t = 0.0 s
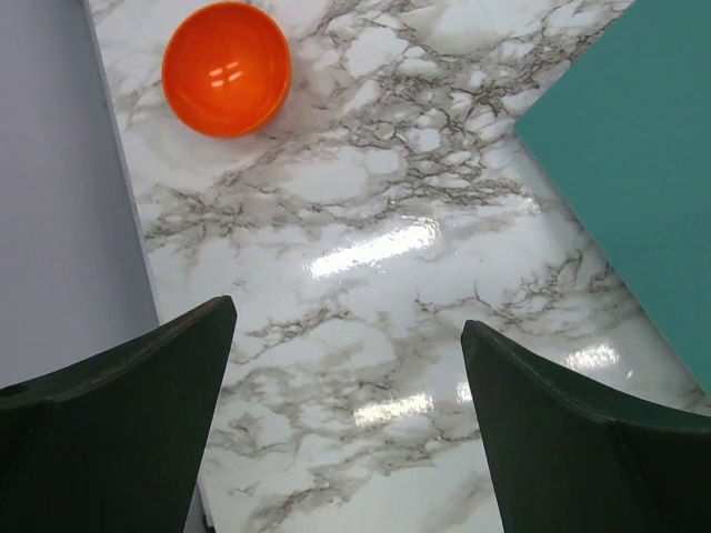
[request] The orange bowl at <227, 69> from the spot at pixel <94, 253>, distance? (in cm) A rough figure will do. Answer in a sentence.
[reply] distance from the orange bowl at <227, 69> to the spot at pixel <94, 253> is roughly 21 centimeters
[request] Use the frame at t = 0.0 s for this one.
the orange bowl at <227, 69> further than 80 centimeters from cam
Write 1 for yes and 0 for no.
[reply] 0
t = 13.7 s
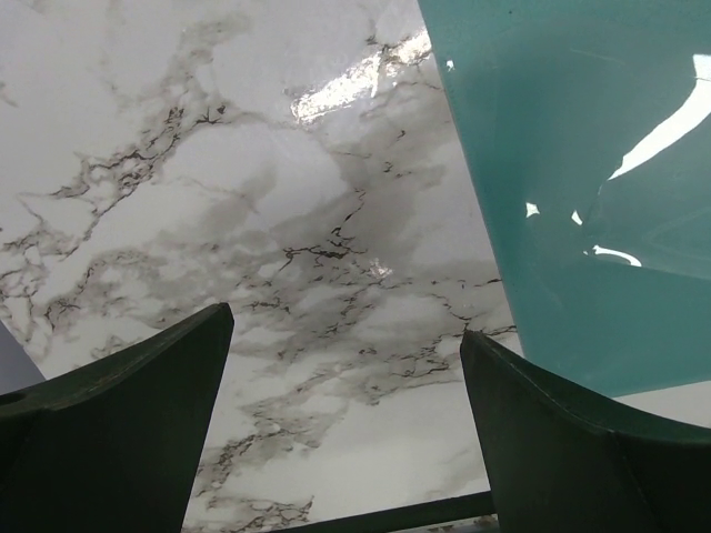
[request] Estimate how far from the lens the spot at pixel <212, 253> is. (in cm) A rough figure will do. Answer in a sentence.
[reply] In this image, the depth of the spot at pixel <212, 253> is roughly 20 centimeters.
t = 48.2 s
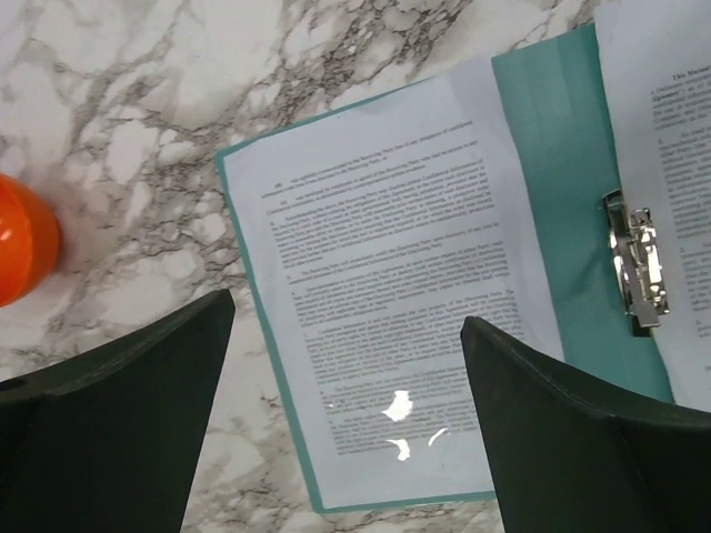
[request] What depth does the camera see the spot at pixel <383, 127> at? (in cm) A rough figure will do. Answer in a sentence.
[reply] The range from the camera to the spot at pixel <383, 127> is 30 centimeters.
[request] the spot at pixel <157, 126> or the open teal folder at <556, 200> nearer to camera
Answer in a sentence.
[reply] Between the spot at pixel <157, 126> and the open teal folder at <556, 200>, the one that comes first in depth is the open teal folder at <556, 200>.
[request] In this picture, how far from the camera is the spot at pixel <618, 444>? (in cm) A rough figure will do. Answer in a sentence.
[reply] The range from the camera to the spot at pixel <618, 444> is 6 centimeters.
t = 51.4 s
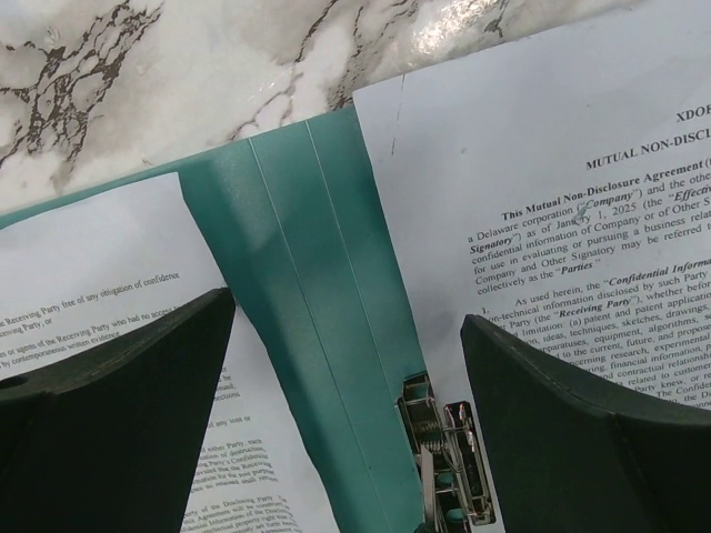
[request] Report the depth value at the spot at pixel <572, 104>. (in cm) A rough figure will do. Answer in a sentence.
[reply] The camera is separated from the spot at pixel <572, 104> by 14 centimeters.
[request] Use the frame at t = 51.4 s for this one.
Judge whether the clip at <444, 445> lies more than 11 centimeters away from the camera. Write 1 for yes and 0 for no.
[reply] 1
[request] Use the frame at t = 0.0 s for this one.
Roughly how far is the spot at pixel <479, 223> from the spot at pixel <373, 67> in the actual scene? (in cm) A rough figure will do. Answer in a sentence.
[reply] The distance of the spot at pixel <479, 223> from the spot at pixel <373, 67> is about 17 centimeters.
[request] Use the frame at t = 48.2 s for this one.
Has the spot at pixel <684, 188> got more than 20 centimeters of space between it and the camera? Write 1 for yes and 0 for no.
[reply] 1
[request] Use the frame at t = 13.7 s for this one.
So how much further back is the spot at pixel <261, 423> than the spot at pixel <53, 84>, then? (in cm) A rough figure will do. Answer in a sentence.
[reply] The range offset of the spot at pixel <261, 423> beyond the spot at pixel <53, 84> is 5 centimeters.
